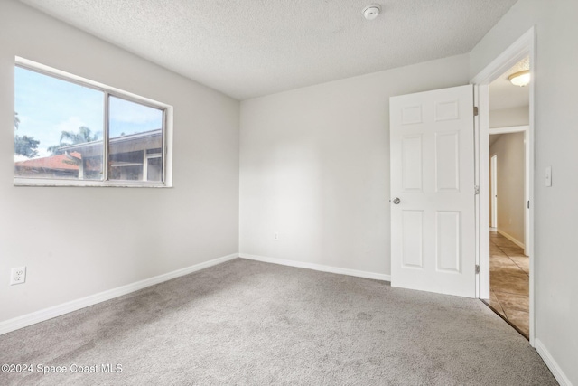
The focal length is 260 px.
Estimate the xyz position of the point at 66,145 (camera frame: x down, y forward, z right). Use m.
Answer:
(-0.41, 2.27, -1.93)

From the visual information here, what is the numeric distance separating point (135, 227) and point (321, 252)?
2.20 metres

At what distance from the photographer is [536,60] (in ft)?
5.48

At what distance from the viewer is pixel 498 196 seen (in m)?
6.64

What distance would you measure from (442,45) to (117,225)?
3.62 m

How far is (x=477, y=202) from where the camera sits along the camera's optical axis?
2.52 meters

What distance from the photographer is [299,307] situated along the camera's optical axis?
2.31 m

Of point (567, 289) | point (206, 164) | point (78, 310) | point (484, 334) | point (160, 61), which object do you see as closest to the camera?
point (567, 289)

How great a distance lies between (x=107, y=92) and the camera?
2.54 metres

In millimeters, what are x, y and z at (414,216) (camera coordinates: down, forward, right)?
(246, 2746, 1321)

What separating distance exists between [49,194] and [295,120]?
8.99 feet

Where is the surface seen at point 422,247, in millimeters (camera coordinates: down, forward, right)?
(561, 2709, 1378)

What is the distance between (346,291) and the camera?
2.69 meters

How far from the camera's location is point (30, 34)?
1.99m

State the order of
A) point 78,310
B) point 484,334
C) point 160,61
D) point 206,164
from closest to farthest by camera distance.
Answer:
1. point 484,334
2. point 78,310
3. point 160,61
4. point 206,164

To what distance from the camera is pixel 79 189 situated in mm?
2279

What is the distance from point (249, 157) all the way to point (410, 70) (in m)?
2.40

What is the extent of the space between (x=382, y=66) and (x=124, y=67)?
8.95ft

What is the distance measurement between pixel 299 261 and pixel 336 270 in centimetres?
54

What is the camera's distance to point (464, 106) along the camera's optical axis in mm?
2541

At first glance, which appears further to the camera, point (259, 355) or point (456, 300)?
point (456, 300)

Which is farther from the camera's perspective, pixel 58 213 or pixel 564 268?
pixel 58 213

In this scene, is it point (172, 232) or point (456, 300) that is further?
point (172, 232)
